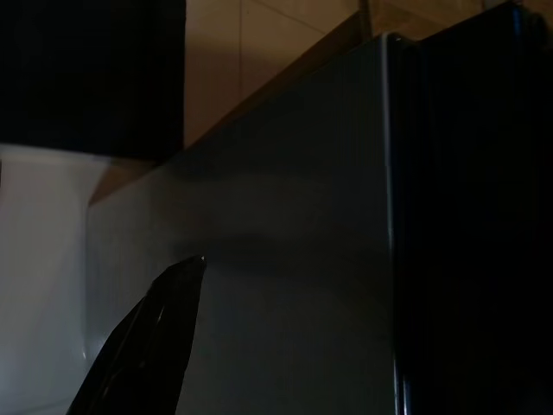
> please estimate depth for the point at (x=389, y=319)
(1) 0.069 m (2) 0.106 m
2
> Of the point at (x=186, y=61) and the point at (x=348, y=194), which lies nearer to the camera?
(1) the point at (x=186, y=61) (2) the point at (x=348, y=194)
2
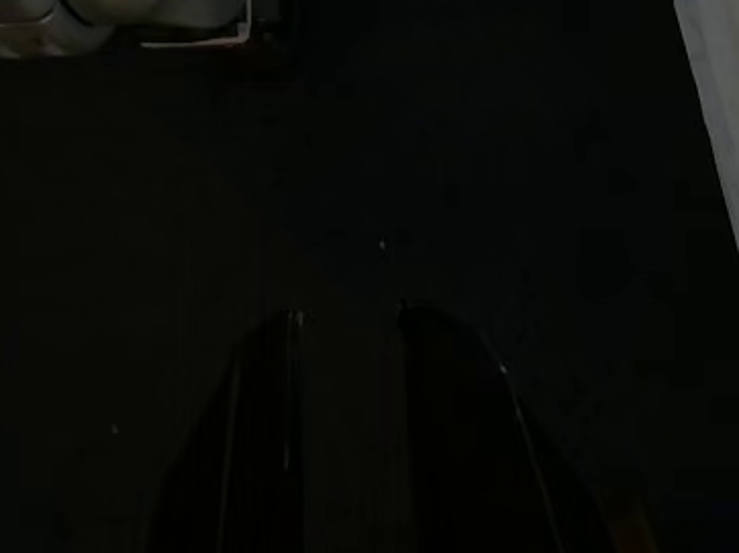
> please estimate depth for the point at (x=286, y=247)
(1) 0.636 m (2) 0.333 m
1
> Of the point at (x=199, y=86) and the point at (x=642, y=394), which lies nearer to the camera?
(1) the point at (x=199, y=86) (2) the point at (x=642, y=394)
1
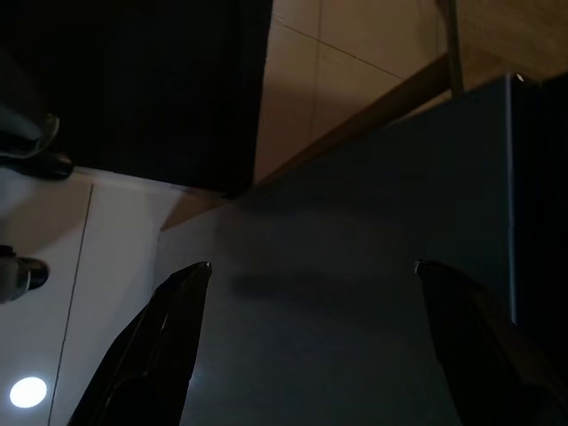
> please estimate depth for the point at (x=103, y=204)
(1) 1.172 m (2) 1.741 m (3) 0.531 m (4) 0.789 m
4
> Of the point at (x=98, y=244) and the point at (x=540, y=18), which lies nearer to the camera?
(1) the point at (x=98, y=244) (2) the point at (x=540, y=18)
2
